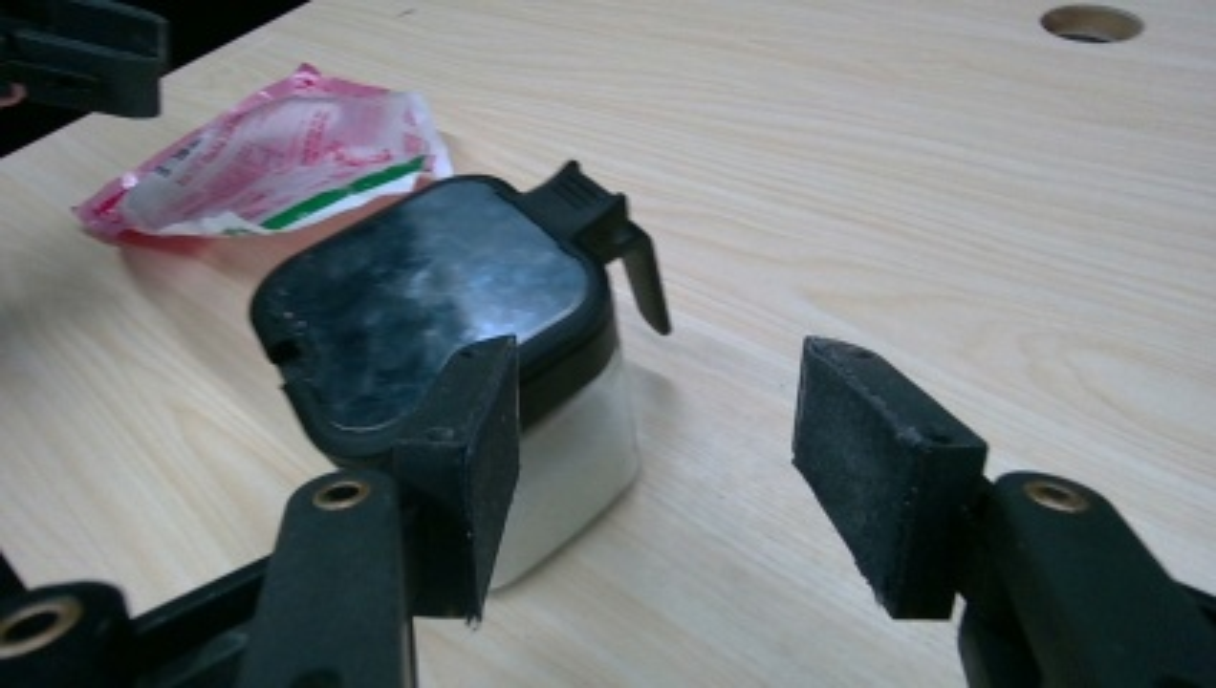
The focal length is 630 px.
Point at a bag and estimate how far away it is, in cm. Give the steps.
Position in the image: (259, 153)
Edges: (79, 220), (424, 105)
Size in the image = √((424 - 79)² + (220 - 105)²) = 364 px
Physical size ≈ 20.1 cm
Depth = focal length · physical size / size in the image = 630 · 20.1 / 364 = 34.8 cm
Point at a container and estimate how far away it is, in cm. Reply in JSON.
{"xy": [420, 285], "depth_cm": 14.6}
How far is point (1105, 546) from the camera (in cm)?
5.8
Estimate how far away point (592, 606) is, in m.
0.18
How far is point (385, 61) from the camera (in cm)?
42.9
